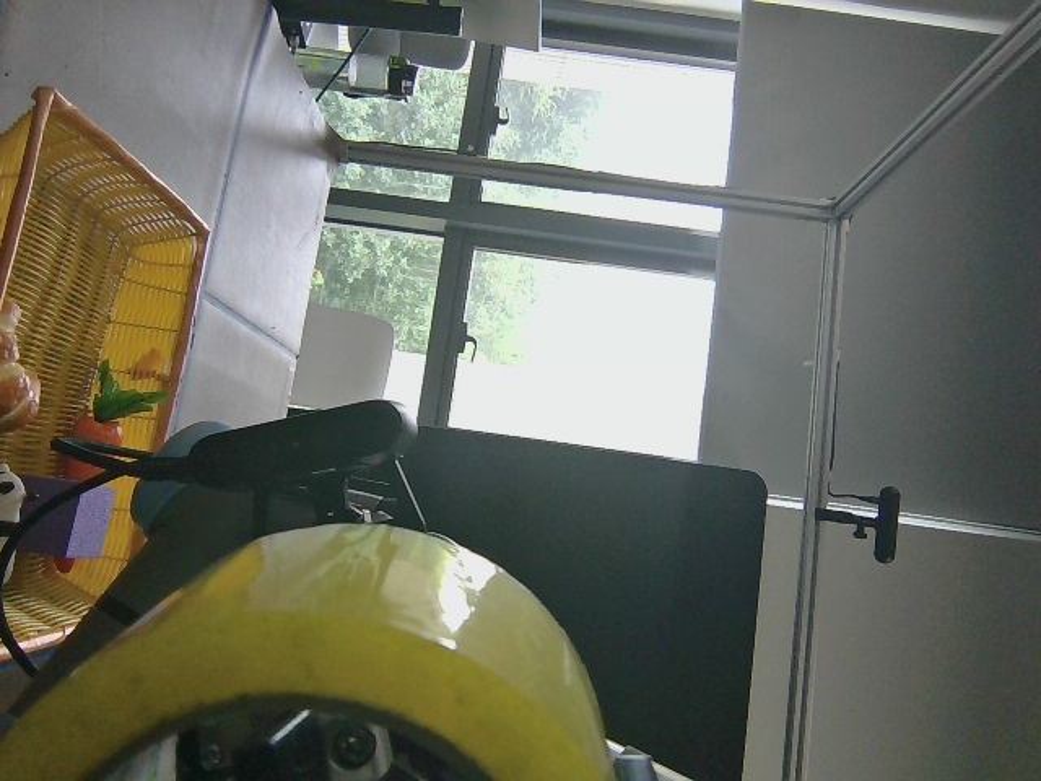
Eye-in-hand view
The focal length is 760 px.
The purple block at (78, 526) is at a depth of 62 cm.
